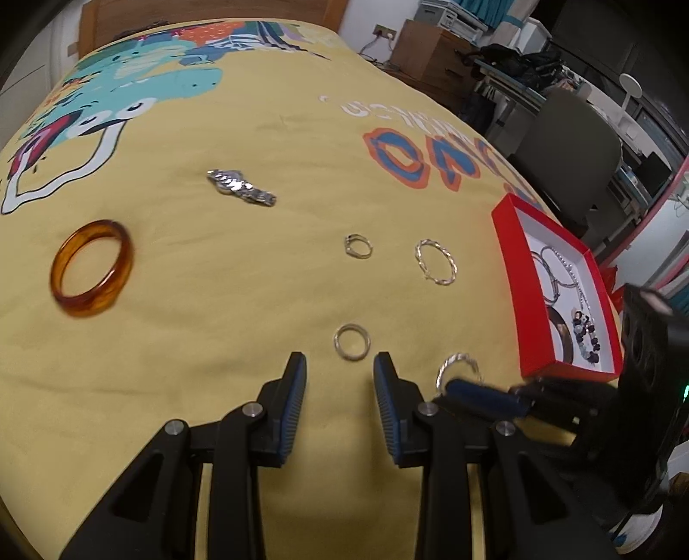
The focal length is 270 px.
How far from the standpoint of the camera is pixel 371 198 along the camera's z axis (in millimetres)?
215

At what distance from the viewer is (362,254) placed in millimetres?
180

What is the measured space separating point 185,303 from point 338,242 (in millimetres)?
107

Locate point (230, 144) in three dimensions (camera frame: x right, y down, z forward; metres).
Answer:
(-0.106, -0.139, 0.209)

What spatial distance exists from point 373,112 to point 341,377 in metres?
0.380

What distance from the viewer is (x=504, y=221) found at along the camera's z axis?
0.247 m

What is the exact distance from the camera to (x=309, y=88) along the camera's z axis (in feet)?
1.154

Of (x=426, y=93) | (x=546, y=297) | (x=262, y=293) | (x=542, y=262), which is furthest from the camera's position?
(x=426, y=93)

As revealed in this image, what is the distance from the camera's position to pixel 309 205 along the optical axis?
0.192 meters

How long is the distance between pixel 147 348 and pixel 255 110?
0.947 feet

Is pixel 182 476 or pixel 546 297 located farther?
pixel 546 297

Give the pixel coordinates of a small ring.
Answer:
(351, 341)

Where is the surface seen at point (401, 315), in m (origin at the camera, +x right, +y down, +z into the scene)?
(0.038, 0.016, 0.165)

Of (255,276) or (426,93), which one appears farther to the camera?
(426,93)

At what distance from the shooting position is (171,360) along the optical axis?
0.116 meters

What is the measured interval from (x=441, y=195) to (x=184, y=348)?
26.8 centimetres

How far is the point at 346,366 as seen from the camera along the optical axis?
0.458ft

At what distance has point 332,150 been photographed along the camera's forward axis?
241 millimetres
